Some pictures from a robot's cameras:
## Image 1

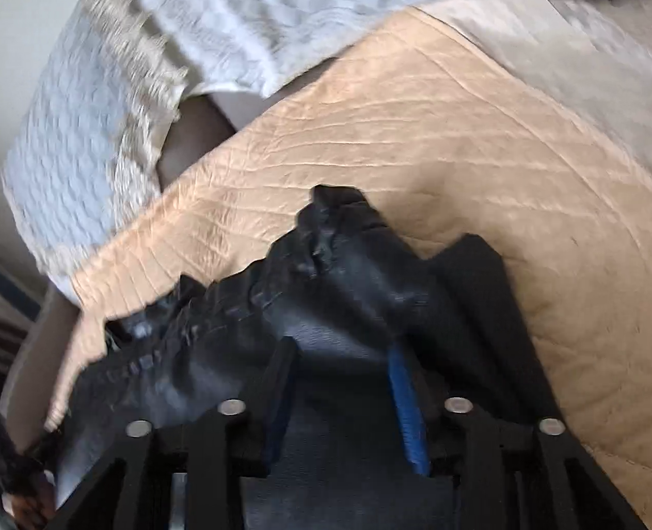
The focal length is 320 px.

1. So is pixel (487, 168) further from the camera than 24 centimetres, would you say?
No.
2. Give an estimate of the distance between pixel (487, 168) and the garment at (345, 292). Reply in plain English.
Best guess: 11.1 centimetres.
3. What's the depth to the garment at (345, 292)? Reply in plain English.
It's 13.8 centimetres away.
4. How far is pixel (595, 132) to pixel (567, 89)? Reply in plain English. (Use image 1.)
Somewhere around 6.2 centimetres.
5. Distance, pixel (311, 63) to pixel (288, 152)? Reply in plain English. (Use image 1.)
About 13.0 centimetres.
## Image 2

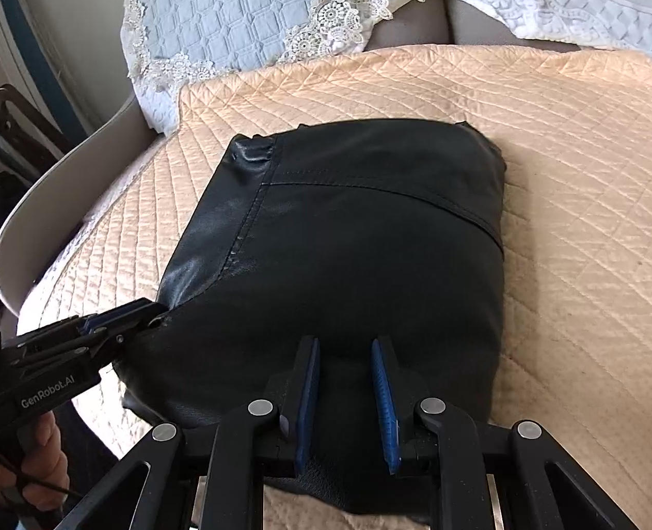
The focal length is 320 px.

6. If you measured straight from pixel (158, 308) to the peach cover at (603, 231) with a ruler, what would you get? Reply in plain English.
I get 30.6 centimetres.
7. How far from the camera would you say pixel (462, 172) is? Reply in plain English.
I'd estimate 18.7 centimetres.
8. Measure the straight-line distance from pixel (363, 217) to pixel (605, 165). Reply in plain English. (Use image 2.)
Estimated: 24.8 centimetres.
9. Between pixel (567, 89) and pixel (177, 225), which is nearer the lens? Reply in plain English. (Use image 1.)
Going with pixel (567, 89).
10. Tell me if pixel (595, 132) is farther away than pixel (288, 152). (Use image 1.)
No.
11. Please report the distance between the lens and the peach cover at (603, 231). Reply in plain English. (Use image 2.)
The camera is 16.3 centimetres from the peach cover at (603, 231).
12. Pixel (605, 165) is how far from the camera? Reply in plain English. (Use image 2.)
19.7 centimetres or so.
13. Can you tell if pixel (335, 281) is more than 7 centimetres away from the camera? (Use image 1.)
Yes.
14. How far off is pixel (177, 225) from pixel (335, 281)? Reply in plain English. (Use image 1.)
About 38.9 centimetres, straight-line.
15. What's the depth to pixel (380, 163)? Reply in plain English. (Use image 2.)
Close to 18.4 centimetres.
